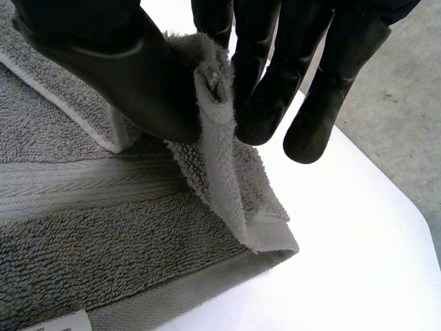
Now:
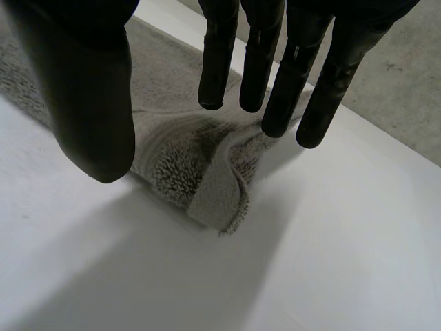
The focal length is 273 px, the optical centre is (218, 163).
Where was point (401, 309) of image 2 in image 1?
out of view
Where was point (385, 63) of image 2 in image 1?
[383, 92]
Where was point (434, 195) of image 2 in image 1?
[400, 235]
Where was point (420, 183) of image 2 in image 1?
[390, 220]
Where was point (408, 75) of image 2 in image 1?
[402, 109]
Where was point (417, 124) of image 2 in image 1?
[399, 157]
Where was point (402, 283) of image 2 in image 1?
out of view
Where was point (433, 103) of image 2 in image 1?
[419, 140]
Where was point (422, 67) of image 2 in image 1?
[417, 103]
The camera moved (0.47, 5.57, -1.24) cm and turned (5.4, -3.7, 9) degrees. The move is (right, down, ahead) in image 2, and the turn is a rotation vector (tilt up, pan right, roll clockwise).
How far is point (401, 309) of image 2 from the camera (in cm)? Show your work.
Same point in image 1: out of view, so can't triangulate
Depth: about 23.0 cm
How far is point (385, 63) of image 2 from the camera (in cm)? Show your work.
Same point in image 1: (383, 92)
Lens distortion: small
Without the rotation = (383, 92) rotated by (-5.4, 3.7, -9) degrees = (392, 90)
Shift in y = 90 - 63 = 27 px
Pixels from centre = 90 - 163 = -73 px
Depth = (focal length * move down - pixels from centre * move ahead) / shift = (273 * 5.57 - (-73) * (-1.24)) / 27 = (1520.61 - 90.52) / 27 = 1430.09 / 27 = 53.0 cm
